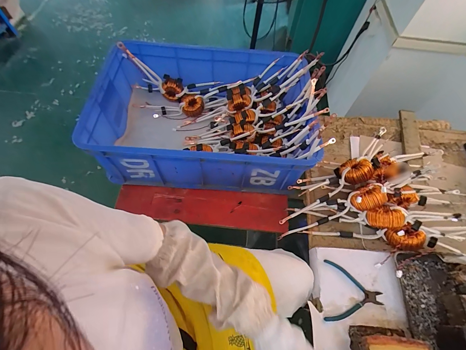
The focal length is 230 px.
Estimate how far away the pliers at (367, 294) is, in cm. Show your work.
Edge pixels: (328, 260), (328, 322)
True span across the view ≈ 14.2 cm
Span in pixels = 322 - 260 = 62 px
Depth = focal length × true span / span in pixels = 230 × 14.2 / 62 = 52.7 cm
